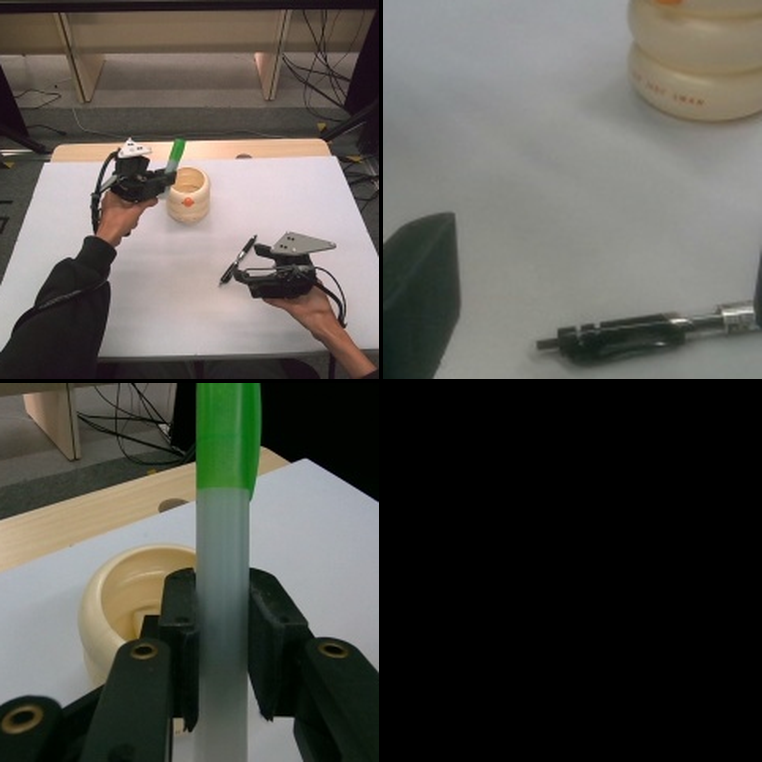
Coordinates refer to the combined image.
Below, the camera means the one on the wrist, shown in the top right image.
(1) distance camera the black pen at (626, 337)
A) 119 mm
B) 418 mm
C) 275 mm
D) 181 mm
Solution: D
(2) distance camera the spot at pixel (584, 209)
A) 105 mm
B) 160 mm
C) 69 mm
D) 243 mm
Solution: D
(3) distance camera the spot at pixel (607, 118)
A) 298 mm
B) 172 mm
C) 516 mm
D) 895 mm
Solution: A
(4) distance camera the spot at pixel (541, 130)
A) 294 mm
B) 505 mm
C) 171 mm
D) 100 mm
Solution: A
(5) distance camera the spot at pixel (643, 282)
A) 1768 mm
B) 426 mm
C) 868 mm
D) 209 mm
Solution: D
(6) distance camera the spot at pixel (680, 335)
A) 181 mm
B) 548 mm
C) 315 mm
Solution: A
